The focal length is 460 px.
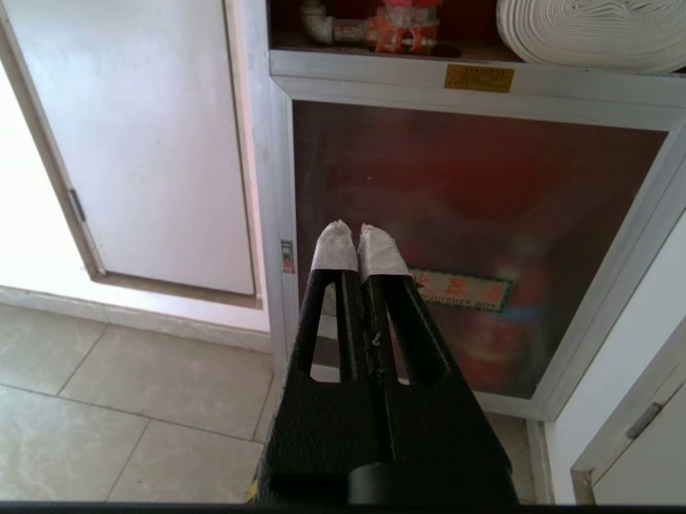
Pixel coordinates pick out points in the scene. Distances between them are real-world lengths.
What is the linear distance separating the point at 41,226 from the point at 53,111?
1.232 ft

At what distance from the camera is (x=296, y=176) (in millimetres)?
819

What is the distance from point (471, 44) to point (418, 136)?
172 mm

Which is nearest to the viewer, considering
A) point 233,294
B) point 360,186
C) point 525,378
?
point 360,186

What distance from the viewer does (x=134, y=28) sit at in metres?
0.911

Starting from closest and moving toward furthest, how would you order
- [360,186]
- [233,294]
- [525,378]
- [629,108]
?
1. [629,108]
2. [360,186]
3. [525,378]
4. [233,294]

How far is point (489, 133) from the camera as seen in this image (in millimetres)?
711

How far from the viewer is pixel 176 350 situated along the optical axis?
1.422 meters

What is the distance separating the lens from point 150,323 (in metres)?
1.455

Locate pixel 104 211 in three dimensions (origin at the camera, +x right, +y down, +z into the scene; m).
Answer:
(-0.657, -0.125, 1.239)

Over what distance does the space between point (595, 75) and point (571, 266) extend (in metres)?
0.327

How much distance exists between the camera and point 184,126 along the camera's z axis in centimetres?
103.1

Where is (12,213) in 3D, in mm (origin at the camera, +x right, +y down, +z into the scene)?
(-945, -124, 1266)

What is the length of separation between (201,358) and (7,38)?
3.122 ft

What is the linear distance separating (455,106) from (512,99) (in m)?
0.079

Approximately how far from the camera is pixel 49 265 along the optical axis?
1.380m

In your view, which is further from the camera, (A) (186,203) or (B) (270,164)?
(A) (186,203)

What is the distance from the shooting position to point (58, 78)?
101.0 cm

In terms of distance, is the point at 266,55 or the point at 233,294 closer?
the point at 266,55

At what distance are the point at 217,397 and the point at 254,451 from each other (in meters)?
0.200

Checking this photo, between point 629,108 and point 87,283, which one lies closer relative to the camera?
point 629,108

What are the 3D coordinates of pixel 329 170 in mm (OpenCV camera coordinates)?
(-25, -149, 799)

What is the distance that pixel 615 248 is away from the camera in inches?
30.52
